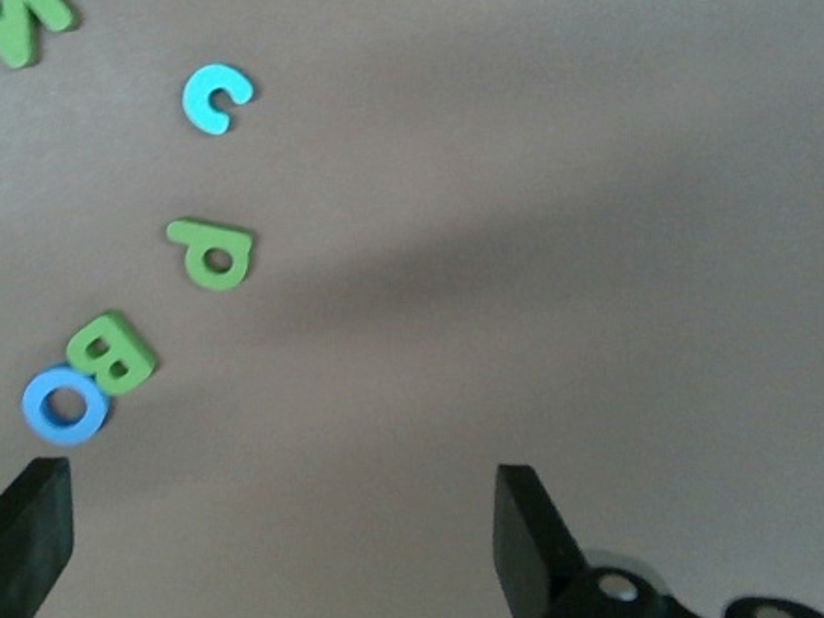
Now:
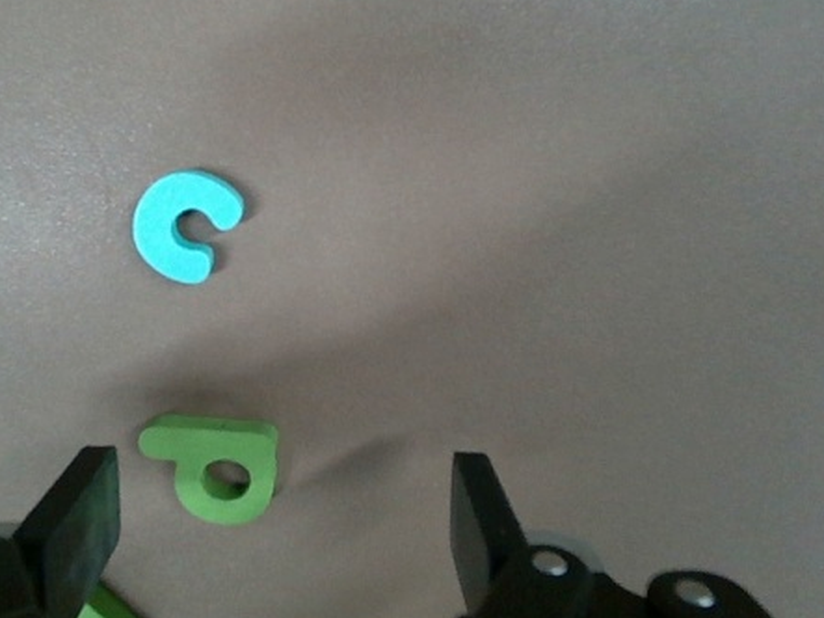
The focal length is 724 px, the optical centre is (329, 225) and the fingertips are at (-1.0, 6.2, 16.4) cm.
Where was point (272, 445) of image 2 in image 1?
[250, 243]
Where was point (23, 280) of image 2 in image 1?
[107, 119]
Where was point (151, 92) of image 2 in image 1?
[205, 12]
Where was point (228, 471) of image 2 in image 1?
[220, 257]
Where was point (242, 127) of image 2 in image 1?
[258, 43]
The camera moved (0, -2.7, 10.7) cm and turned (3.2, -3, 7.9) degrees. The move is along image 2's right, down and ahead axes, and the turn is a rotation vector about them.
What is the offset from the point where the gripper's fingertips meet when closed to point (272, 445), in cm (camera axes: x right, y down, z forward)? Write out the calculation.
Match in image 1: (250, 243)
Lens distortion: small
With the camera's turn undone = (250, 243) rotated by (-3.2, 3, -7.9) degrees = (294, 291)
Shift in y = 291 - 445 = -154 px
Pixels from centre = 291 - 225 = 66 px
Depth = (focal length × move down - pixels from centre × move ahead) / shift = (724 × (-2.7) - 66 × 10.7) / (-154) = (-1954.8 - 706.2) / (-154) = -2661 / (-154) = 17.3 cm
Right of the camera = (x - centre x) × depth / focal length = (272 - 329) × 17.3 / 724 = -1.4 cm
Down from the camera = (y - centre y) × depth / focal length = (445 - 225) × 17.3 / 724 = 5.3 cm
From the fingertips = (right, down, depth) - fingertips = (-1.4, 5.3, 17.3) - (-1.0, 6.2, 16.4) = (-0.4, -0.9, 0.9) cm
Between the fingers? maybe
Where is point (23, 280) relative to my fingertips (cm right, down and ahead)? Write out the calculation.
Match in image 1: (107, 119)
Lens distortion: small
With the camera's turn undone = (107, 119) rotated by (-3.2, 3, -7.9) degrees = (139, 189)
Shift in x = 139 - 23 = 116 px
Pixels from centre = 139 - 329 = -190 px
Depth = (focal length × move right - pixels from centre × move ahead) / shift = (724 × 0 - (-190) × 10.7) / 116 = (0 - (-2033)) / 116 = 2033 / 116 = 17.5 cm
Right of the camera = (x - centre x) × depth / focal length = (23 - 329) × 17.5 / 724 = -7.4 cm
Down from the camera = (y - centre y) × depth / focal length = (280 - 225) × 17.5 / 724 = 1.3 cm
From the fingertips = (right, down, depth) - fingertips = (-7.4, 1.3, 17.5) - (-1.0, 6.2, 16.4) = (-6.4, -4.9, 1.1) cm
Between the fingers? no
